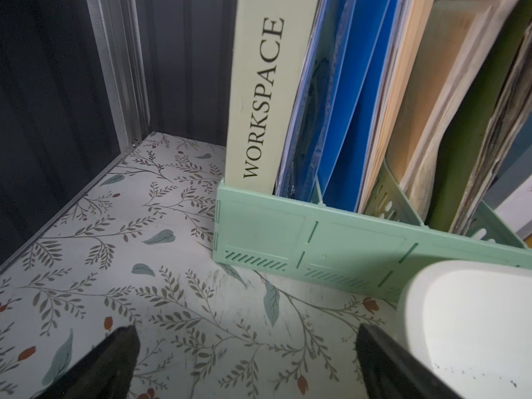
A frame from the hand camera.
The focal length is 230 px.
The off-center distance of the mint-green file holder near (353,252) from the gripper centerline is nine centimetres right.
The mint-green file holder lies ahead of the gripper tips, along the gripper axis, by ten centimetres.
